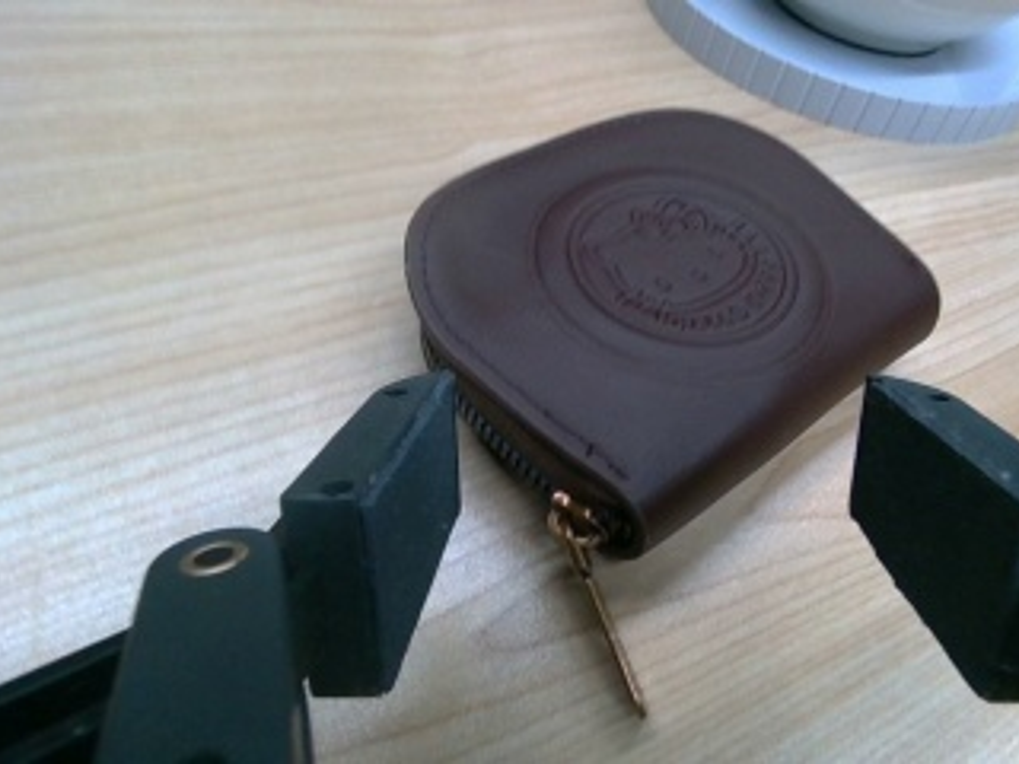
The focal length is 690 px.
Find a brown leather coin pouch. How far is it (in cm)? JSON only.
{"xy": [663, 294], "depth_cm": 13.8}
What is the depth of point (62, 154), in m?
0.17
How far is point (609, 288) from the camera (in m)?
0.14
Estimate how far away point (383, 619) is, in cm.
7.2
